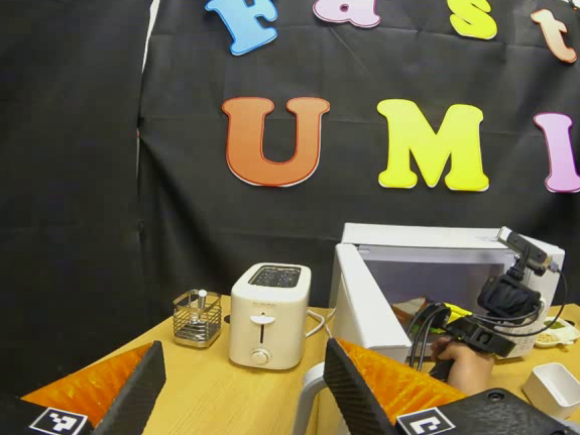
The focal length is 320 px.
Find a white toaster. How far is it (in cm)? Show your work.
Location: (272, 287)
Edge pixels: (231, 313), (306, 318)
Apparent size = sqrt((306 - 231)^2 + (318 - 313)^2) = 75 px
True size ≈ 11.9 cm
Depth = focal length * true size / apparent size = 320 * 11.9 / 75 = 50.8 cm
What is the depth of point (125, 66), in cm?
88.3
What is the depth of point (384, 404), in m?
0.08
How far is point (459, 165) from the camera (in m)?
0.81
